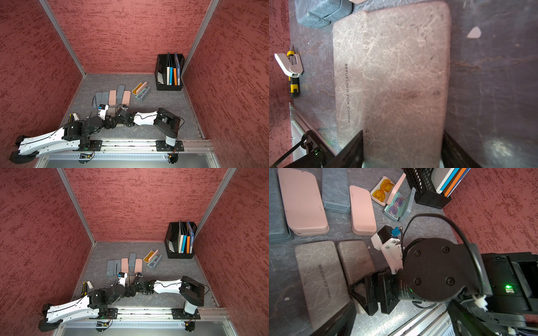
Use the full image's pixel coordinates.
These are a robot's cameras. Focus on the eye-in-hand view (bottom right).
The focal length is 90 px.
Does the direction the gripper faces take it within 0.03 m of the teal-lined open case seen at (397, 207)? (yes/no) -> No
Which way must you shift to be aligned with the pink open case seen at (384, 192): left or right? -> For the pink open case seen at (384, 192), it's left.
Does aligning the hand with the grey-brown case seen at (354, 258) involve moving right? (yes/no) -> No
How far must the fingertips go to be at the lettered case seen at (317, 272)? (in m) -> approx 0.194 m
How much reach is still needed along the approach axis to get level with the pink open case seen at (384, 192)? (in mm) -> I'd say 408 mm.
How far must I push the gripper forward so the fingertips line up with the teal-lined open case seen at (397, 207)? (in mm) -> 408 mm or so.
